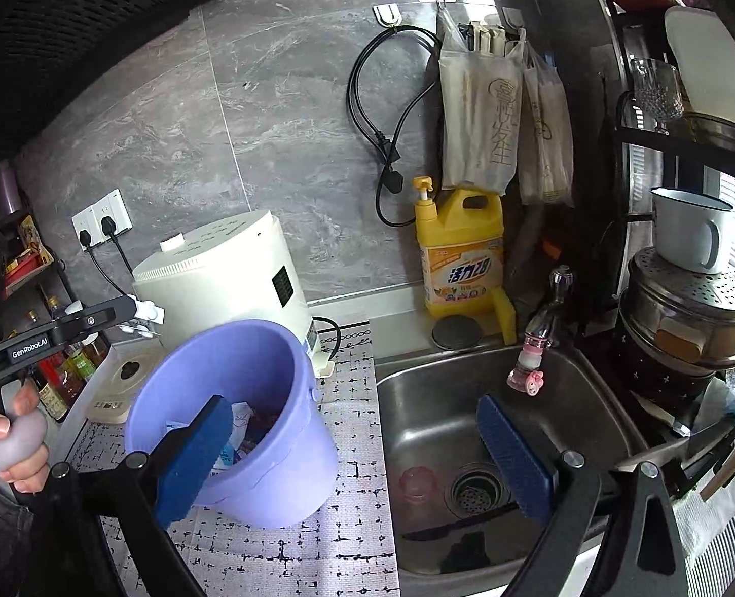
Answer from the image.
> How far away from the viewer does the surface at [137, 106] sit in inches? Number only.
14.5
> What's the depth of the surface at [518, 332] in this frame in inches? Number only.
17.5
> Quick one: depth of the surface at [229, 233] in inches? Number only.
13.6
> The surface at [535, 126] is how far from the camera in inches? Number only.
14.3
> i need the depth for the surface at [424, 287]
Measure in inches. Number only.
20.9
